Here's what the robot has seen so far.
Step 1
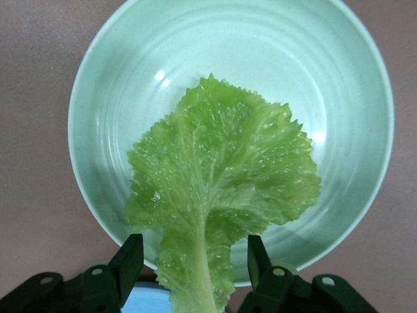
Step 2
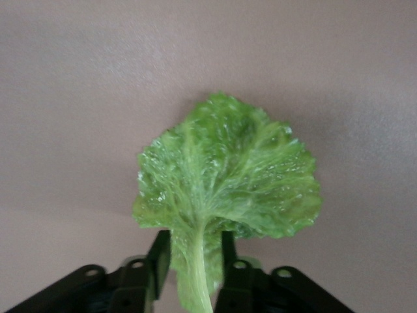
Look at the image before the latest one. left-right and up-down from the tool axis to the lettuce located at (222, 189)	Right 1.7 cm / up 4.5 cm.
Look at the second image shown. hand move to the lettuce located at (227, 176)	Right 2.2 cm / up 4.9 cm / forward 1.4 cm.
